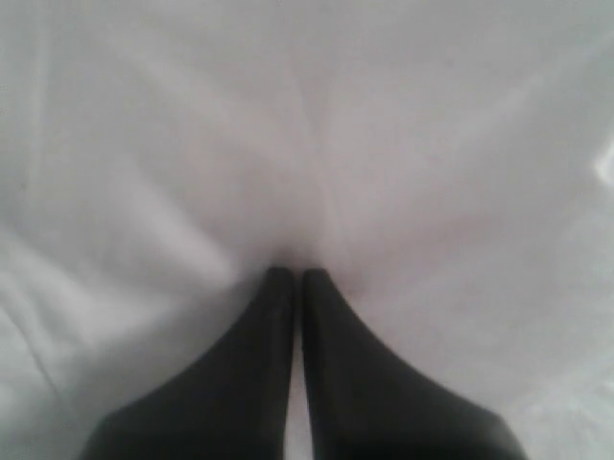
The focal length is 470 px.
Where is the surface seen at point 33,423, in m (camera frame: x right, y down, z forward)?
(-0.066, 0.052, 0.116)

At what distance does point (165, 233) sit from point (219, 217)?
0.048 ft

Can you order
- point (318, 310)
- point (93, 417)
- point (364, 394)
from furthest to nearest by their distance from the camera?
point (93, 417)
point (318, 310)
point (364, 394)

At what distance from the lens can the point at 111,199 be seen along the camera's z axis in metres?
0.12

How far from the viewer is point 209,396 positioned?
0.06m

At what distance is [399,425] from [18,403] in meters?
0.10

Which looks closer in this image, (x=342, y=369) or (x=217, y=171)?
(x=342, y=369)

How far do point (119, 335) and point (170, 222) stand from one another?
32mm

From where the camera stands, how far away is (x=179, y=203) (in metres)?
0.13

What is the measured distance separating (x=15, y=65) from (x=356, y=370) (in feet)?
0.33

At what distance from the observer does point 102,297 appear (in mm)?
120

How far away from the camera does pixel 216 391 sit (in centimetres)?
6.5

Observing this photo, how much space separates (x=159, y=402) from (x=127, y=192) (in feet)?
0.23

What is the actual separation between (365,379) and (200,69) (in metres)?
0.09

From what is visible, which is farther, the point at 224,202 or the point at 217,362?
the point at 224,202

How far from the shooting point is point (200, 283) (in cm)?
13.0

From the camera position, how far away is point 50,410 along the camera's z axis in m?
0.12

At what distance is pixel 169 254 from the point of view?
4.97 inches

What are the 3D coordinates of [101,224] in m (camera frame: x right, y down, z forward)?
(-0.051, 0.004, 0.119)

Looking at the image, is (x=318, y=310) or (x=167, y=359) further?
(x=167, y=359)

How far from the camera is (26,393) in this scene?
0.12m

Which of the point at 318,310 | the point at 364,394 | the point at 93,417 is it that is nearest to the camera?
the point at 364,394

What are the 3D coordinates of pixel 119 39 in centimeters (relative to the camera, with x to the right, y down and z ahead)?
(-4.5, -4.1, 11.6)
